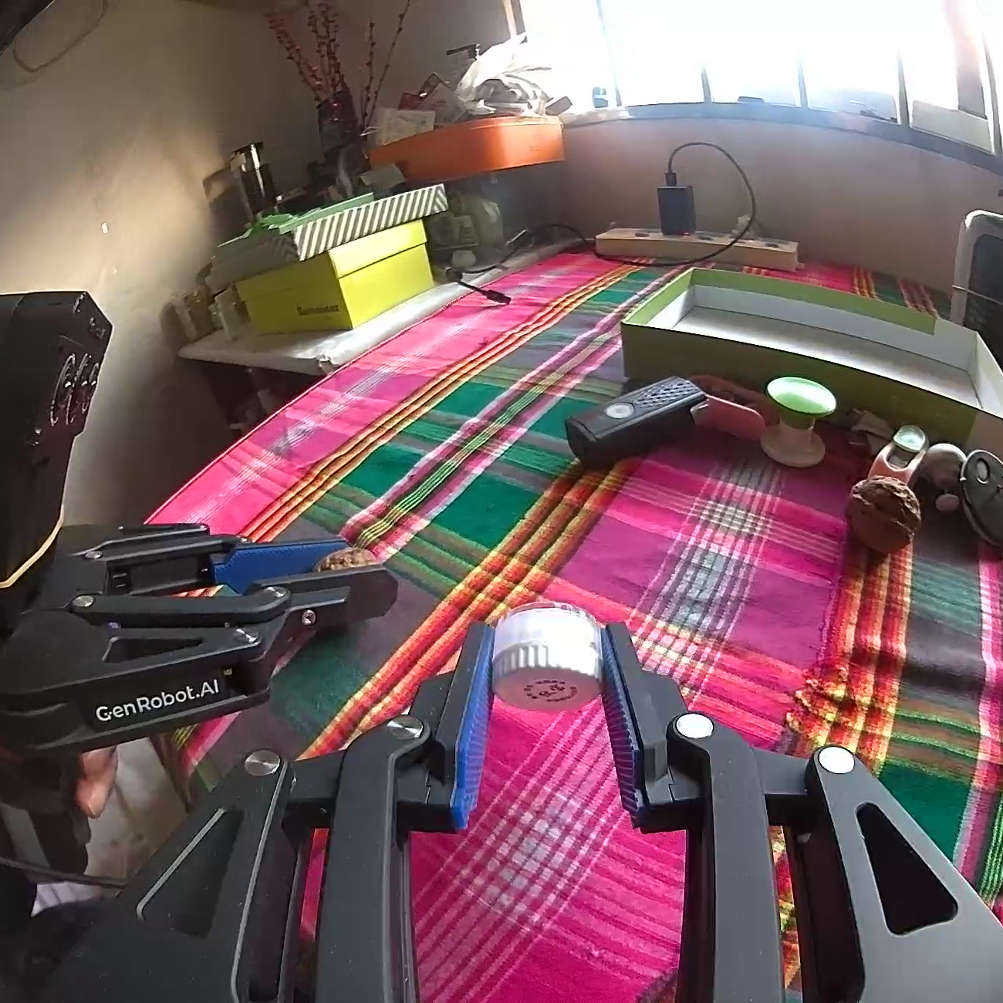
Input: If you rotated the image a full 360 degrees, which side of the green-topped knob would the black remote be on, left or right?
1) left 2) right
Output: 1) left
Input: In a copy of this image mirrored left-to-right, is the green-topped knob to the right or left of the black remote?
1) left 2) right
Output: 1) left
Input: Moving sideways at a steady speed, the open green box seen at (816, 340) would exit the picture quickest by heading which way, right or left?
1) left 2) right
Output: 2) right
